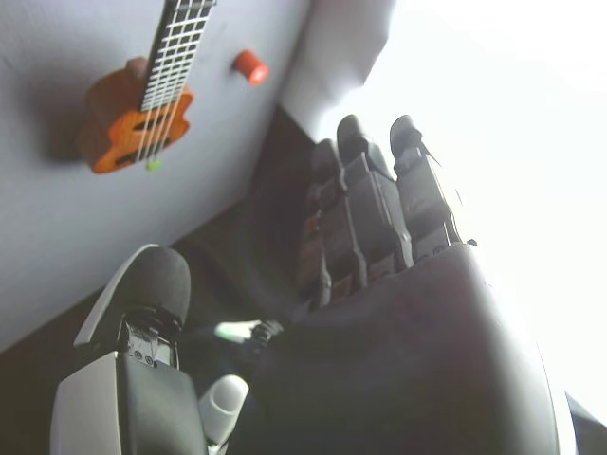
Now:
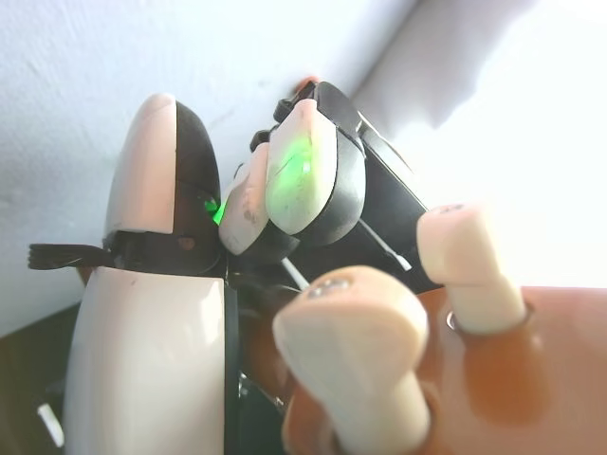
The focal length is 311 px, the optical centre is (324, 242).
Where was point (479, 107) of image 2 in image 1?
[395, 54]
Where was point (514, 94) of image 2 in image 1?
[420, 37]
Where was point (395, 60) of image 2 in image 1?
[319, 26]
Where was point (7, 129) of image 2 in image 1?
out of view
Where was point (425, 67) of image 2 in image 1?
[344, 28]
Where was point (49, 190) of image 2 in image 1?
[35, 180]
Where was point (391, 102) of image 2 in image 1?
[324, 66]
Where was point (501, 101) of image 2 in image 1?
[411, 46]
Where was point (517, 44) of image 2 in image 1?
out of view
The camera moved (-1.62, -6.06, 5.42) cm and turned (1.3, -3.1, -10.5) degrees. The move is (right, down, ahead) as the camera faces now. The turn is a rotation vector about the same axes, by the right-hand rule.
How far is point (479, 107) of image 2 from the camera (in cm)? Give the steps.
Match in image 1: (395, 54)
Lens distortion: small
With the camera's turn undone = (395, 54) rotated by (-1.3, 3.1, 10.5) degrees = (445, 78)
Shift in x = 445 − 479 = -34 px
Pixels from centre = 445 − 324 = 121 px
Depth = (focal length × move right − pixels from centre × move ahead) ÷ shift = (311 × (-1.62) − 121 × 5.42) ÷ (-34) = (-503.82 − 655.82) ÷ (-34) = -1159.64 ÷ (-34) = 34.1 cm
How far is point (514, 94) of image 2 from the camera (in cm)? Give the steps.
Match in image 1: (420, 37)
Lens distortion: small
With the camera's turn undone = (420, 37) rotated by (-1.3, 3.1, 10.5) degrees = (473, 65)
Shift in x = 473 − 514 = -41 px
Pixels from centre = 473 − 324 = 149 px
Depth = (focal length × move right − pixels from centre × move ahead) ÷ shift = (311 × (-1.62) − 149 × 5.42) ÷ (-41) = (-503.82 − 807.58) ÷ (-41) = -1311.4 ÷ (-41) = 32.0 cm
